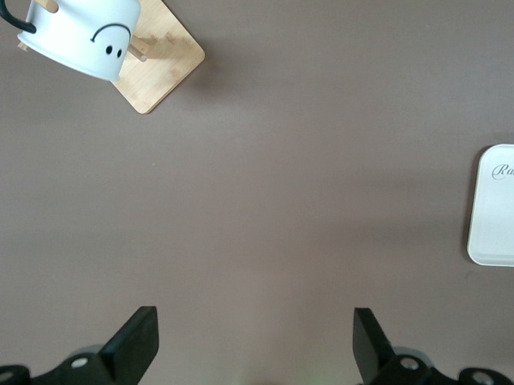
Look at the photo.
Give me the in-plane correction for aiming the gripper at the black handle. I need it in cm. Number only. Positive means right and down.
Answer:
[-20.5, -20.1]
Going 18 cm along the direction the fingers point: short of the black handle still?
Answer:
Nope.
